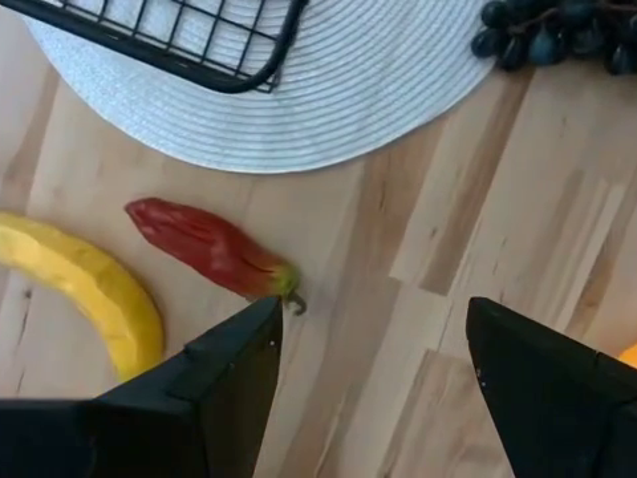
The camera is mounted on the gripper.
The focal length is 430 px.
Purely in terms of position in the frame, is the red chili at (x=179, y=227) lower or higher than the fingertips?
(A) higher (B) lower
(A)
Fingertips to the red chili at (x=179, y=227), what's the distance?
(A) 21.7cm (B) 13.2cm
(A)
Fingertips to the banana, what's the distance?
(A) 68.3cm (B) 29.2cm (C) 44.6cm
(B)
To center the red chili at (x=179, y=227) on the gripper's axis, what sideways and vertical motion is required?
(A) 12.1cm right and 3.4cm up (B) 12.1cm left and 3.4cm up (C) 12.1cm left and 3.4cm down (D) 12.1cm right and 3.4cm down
(C)
